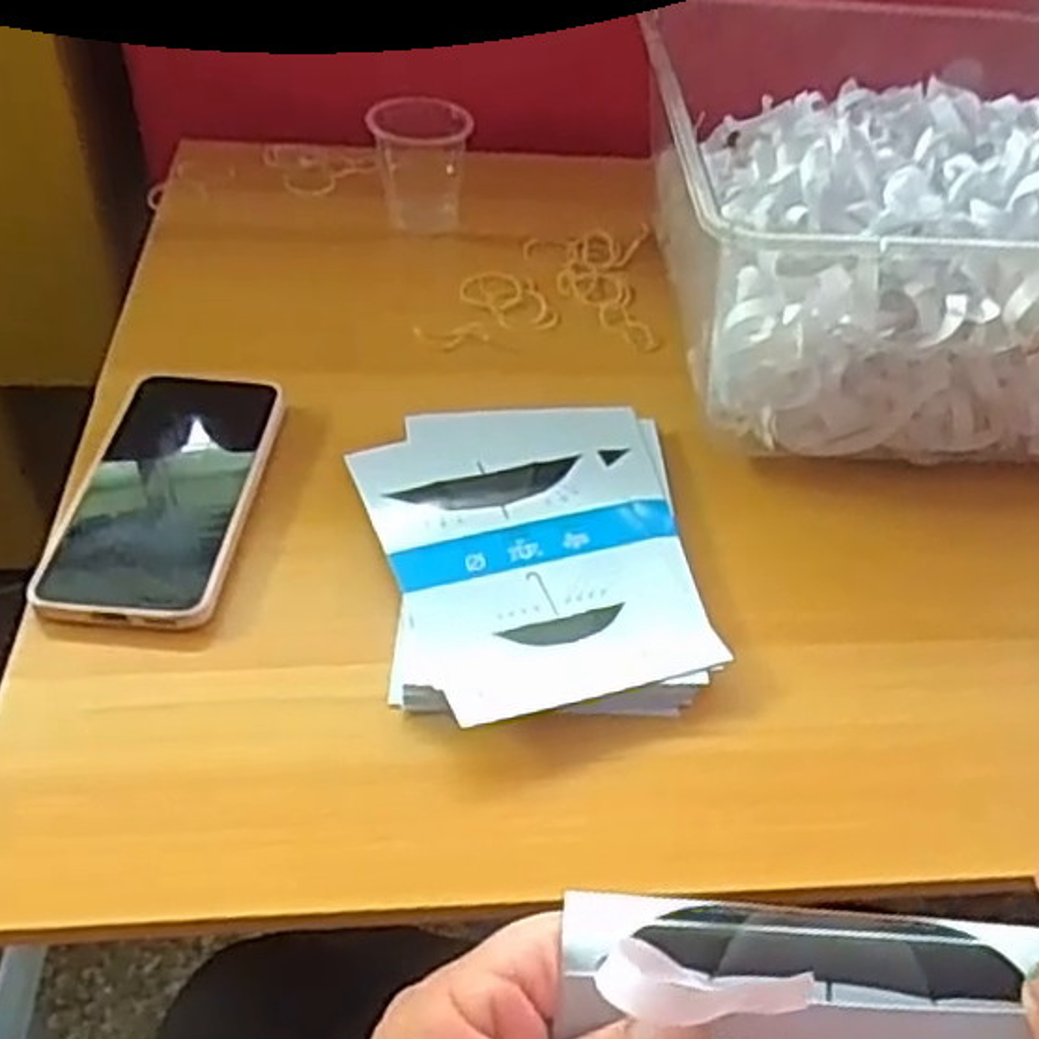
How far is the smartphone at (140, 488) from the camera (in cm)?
52.3
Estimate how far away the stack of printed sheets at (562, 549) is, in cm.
51.6
